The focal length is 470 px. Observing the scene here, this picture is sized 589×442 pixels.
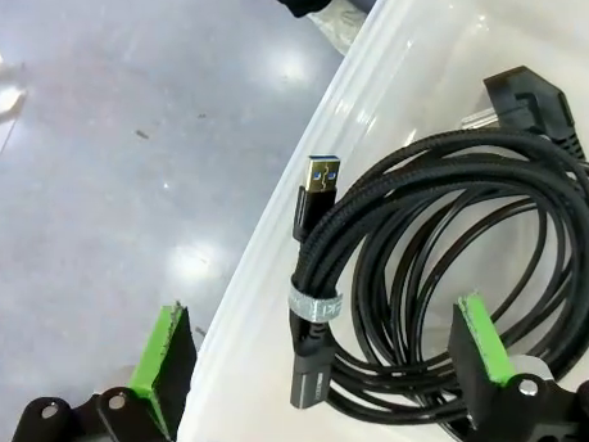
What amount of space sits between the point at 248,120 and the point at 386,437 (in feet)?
3.409

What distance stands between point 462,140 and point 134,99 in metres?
1.307

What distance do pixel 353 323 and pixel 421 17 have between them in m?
0.165

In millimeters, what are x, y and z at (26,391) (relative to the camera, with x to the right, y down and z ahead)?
(-1195, 763, 1739)

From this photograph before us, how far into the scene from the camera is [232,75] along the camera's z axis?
3.981ft

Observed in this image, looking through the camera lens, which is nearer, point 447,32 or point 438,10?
point 438,10

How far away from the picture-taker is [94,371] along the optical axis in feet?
5.131

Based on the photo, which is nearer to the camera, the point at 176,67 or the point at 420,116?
the point at 420,116

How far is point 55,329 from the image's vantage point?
5.227ft

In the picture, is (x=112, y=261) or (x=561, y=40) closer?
(x=561, y=40)

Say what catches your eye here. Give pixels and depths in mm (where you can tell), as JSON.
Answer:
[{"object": "black coiled cable", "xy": [479, 202]}, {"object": "chunky plug", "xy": [533, 104], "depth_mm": 199}]

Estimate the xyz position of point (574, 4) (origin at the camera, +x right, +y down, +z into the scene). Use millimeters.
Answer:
(133, -102, 176)

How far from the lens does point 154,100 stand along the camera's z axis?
1301mm

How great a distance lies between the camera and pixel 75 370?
1.598m

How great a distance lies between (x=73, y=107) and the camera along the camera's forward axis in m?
1.399

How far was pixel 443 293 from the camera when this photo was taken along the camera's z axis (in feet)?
0.857

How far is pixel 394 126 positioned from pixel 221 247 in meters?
1.107

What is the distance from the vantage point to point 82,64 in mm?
1363
